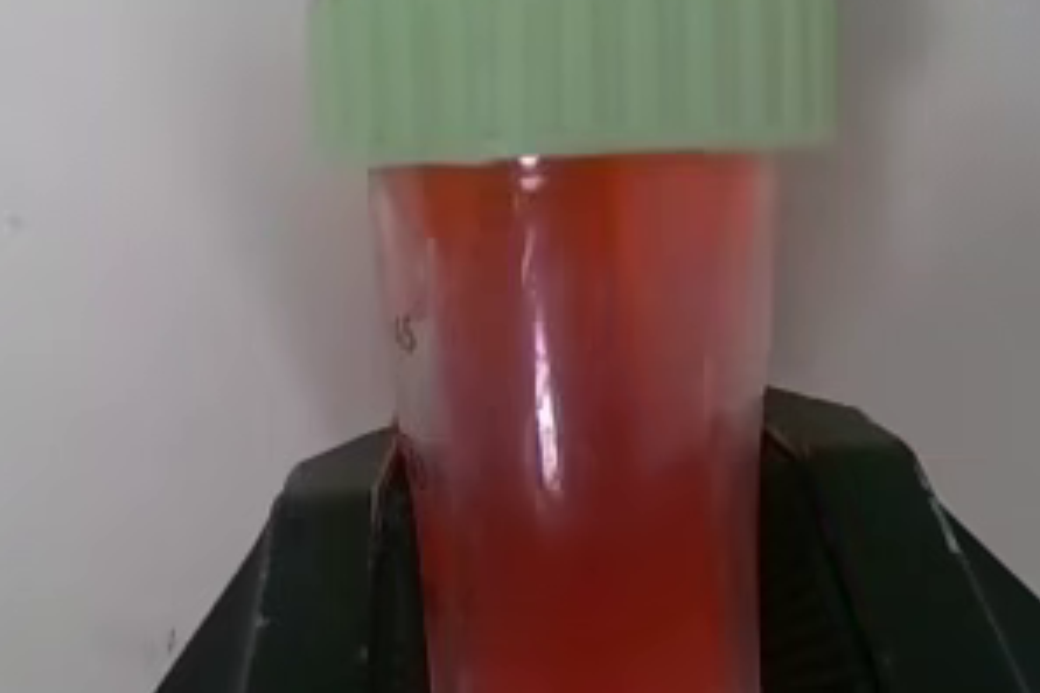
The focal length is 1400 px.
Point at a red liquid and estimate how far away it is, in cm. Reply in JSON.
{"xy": [576, 302], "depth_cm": 8.1}
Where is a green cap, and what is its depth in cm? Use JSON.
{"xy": [537, 47], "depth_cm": 7.5}
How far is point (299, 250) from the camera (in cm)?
10.7
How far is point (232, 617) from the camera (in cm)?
7.5
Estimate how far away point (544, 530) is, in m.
0.084
